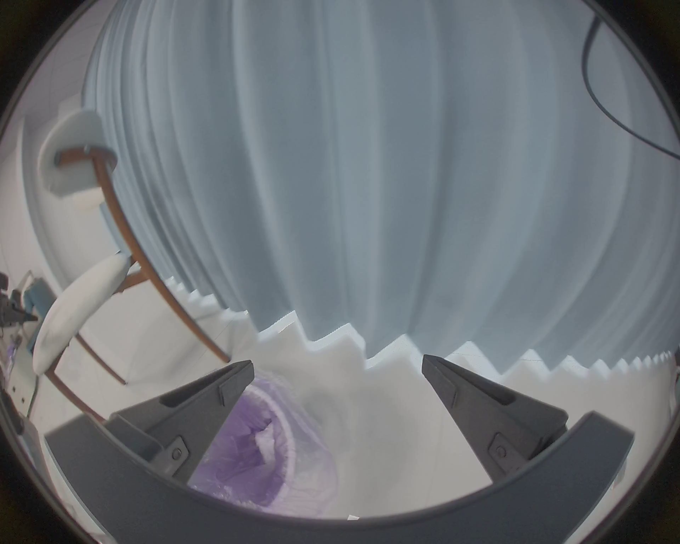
The distance from the camera to the surface at [313, 377] is 0.477 m.
The surface at [224, 210] and the surface at [405, 130] sit about 0.401 m from each other.
The surface at [405, 130] lies at roughly 0.184 m from the camera.
Relative to the camera, the surface at [310, 374] sits at a depth of 0.485 m.
The camera is separated from the surface at [387, 347] by 0.519 m.
Between the surface at [498, 225] and the surface at [313, 345], the object deeper in the scene is the surface at [313, 345].
The 3D distance between the surface at [310, 374] and the surface at [313, 345] comes to 0.100 m.
